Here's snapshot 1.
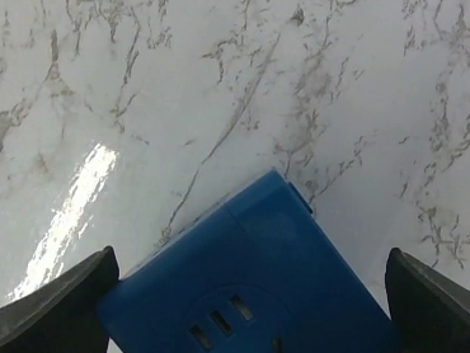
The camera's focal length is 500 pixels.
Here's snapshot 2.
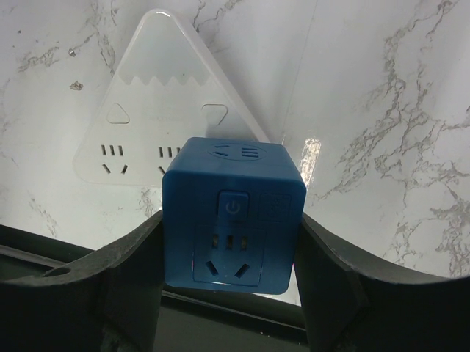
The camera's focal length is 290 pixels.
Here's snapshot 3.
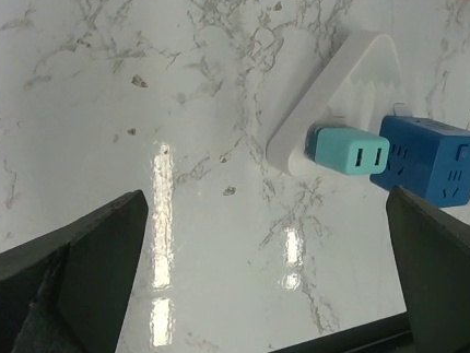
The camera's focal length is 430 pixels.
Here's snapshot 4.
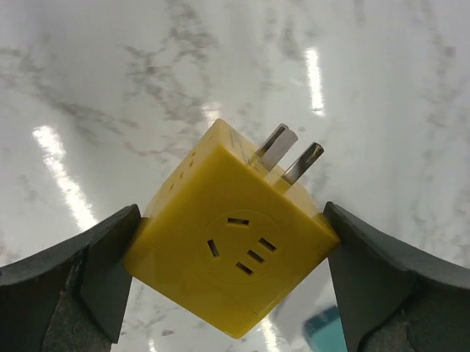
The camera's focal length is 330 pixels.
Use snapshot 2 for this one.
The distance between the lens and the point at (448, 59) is 199 millimetres.
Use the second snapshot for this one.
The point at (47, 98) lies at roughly 232 millimetres from the camera.
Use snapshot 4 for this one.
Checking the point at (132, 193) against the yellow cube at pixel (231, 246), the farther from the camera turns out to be the point at (132, 193).
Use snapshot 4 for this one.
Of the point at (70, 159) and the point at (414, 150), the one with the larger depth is the point at (414, 150).
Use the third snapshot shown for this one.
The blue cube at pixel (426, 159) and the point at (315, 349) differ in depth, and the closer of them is the blue cube at pixel (426, 159).
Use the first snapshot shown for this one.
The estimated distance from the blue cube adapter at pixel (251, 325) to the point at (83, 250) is 86 millimetres.
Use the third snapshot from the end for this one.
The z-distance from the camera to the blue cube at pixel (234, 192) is 115 millimetres.
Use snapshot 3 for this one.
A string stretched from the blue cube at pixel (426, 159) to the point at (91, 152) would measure 234 millimetres.
